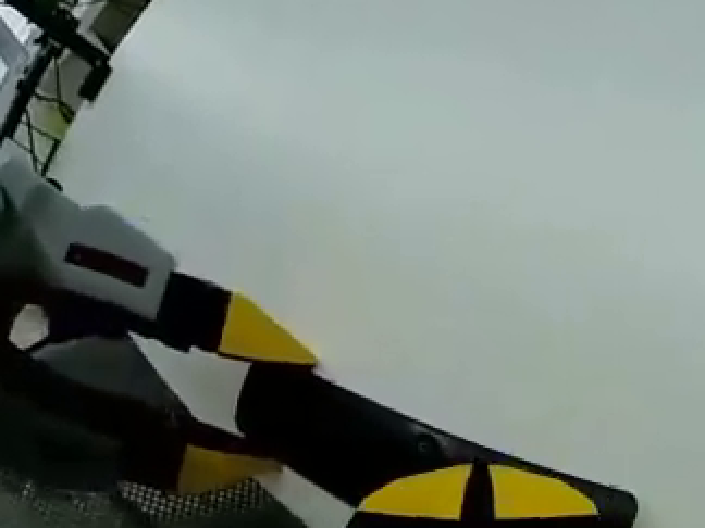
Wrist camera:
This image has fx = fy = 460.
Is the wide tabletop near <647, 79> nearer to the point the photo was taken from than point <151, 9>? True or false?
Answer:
True
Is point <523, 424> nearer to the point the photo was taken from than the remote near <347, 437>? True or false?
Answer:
True
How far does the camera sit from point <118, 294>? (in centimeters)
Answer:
About 12.9 centimeters
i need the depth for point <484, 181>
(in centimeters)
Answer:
About 16.4 centimeters
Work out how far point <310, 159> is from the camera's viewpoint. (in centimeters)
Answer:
About 22.4 centimeters
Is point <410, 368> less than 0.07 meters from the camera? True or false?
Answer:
False
